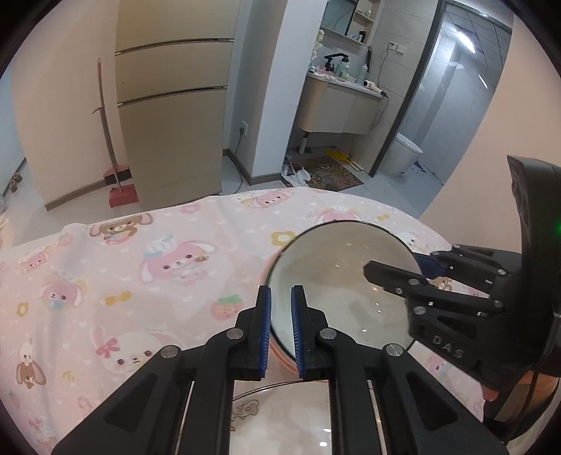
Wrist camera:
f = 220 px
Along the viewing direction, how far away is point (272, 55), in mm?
It's roughly 830 mm from the lens.

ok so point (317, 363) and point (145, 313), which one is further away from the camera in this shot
That would be point (145, 313).

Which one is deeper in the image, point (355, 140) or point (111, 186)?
Point (355, 140) is farther.

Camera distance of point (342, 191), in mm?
That's 1684 mm.

